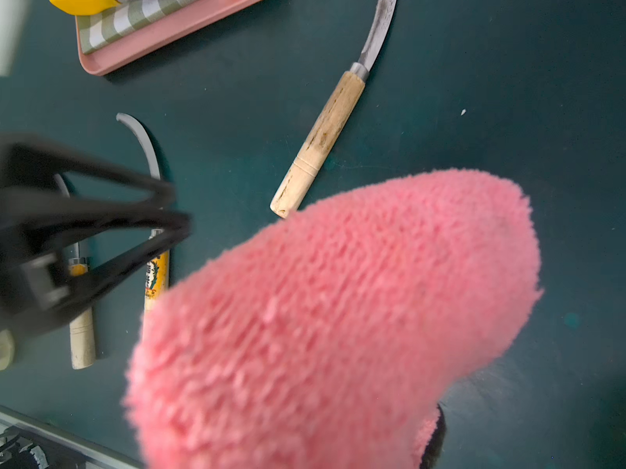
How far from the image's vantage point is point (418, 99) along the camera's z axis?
0.727 feet

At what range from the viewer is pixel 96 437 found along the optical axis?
378 mm

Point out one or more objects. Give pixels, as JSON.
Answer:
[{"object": "pink rag", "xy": [330, 325]}]

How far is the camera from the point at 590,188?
187 millimetres

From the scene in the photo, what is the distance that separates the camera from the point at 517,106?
0.654ft

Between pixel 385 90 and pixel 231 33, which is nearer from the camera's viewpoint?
pixel 385 90

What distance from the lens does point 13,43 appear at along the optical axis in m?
0.423

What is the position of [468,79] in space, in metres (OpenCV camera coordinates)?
(0.122, -0.114, 0.209)

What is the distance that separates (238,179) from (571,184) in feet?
0.916

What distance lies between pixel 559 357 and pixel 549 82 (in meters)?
0.185

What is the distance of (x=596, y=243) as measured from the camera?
187 mm

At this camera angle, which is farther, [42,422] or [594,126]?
[42,422]

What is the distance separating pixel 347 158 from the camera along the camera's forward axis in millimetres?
244

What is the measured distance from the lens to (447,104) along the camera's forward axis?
0.705 ft

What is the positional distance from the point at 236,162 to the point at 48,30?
406 millimetres

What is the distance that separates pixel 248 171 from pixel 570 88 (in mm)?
268

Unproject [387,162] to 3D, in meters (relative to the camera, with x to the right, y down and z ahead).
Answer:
(0.065, -0.059, 0.232)

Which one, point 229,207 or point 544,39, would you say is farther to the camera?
point 229,207
